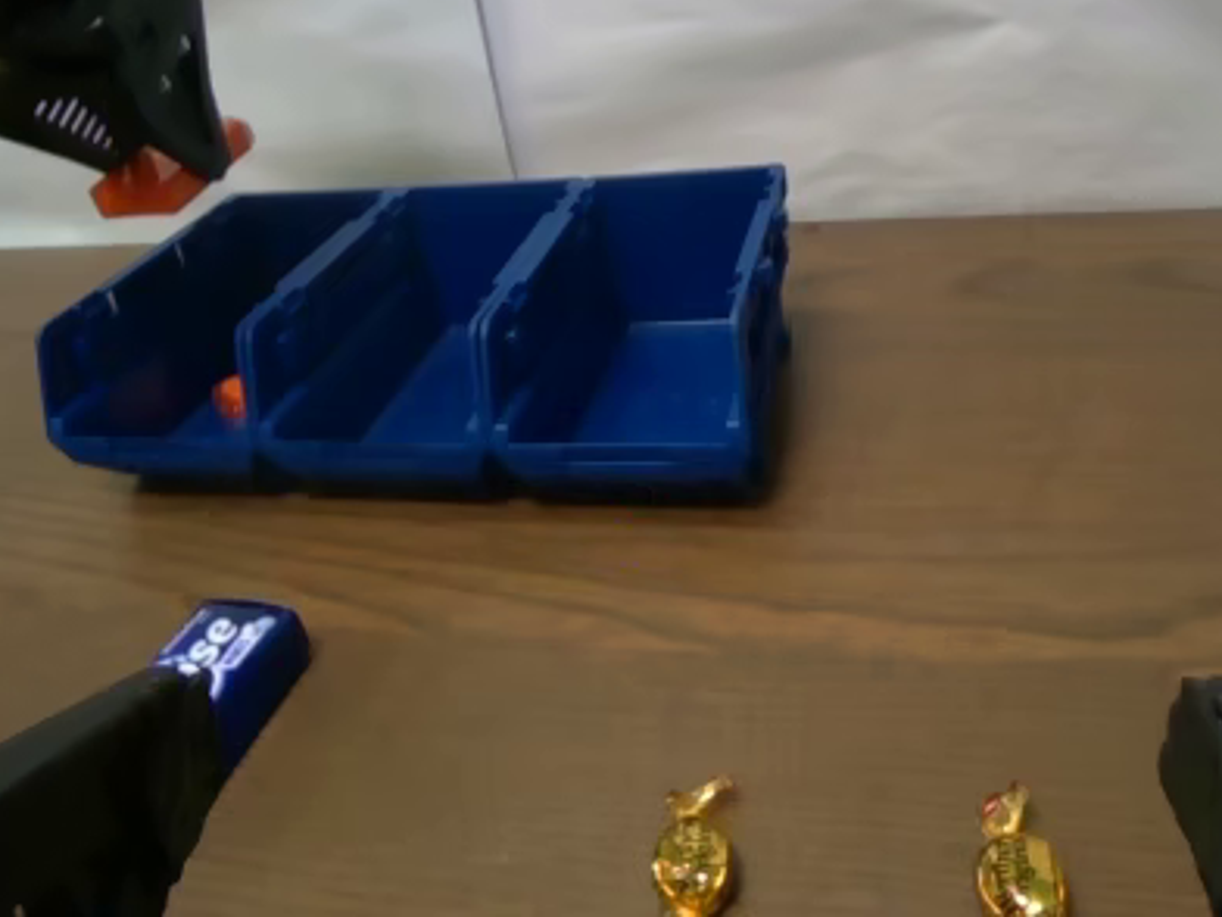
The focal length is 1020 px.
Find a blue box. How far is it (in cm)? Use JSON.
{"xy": [238, 653], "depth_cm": 32.3}
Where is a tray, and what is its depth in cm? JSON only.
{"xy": [618, 372], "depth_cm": 48.3}
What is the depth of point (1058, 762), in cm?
28.1
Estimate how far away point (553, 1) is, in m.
0.57
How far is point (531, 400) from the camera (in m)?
0.41
